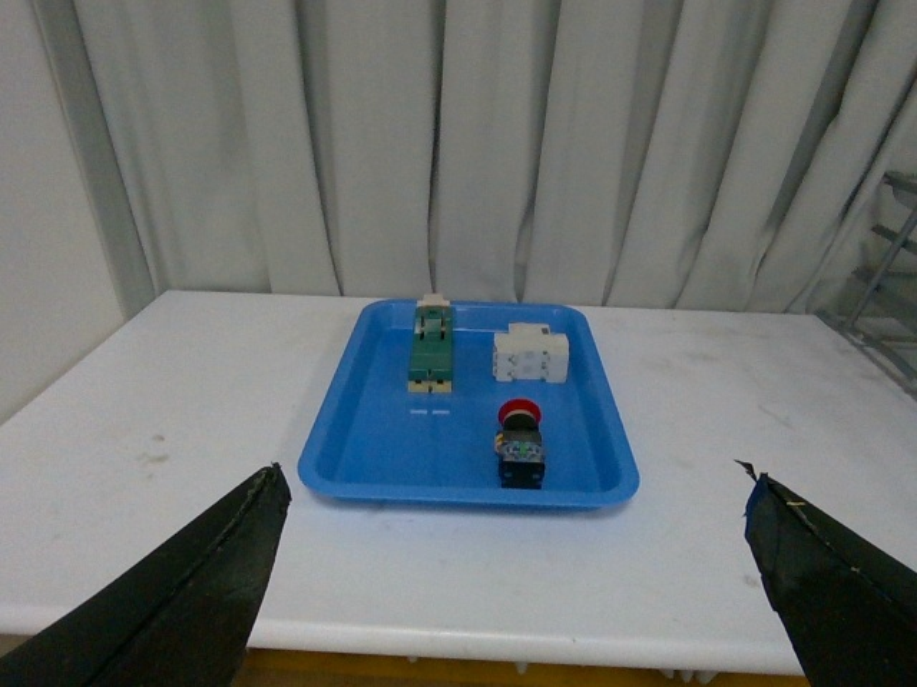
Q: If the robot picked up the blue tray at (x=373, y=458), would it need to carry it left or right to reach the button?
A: right
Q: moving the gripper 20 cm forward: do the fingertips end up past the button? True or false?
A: false
